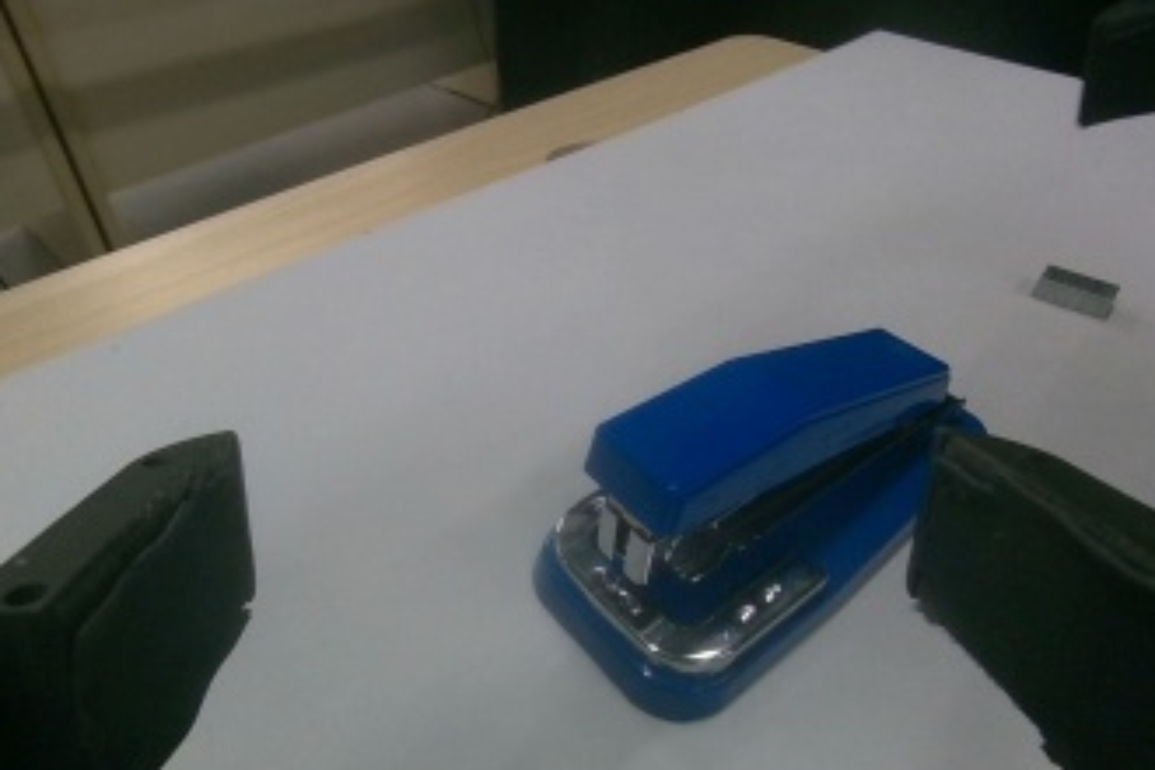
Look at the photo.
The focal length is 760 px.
The span of the blue stapler along its longest direction is 4.5 inches.
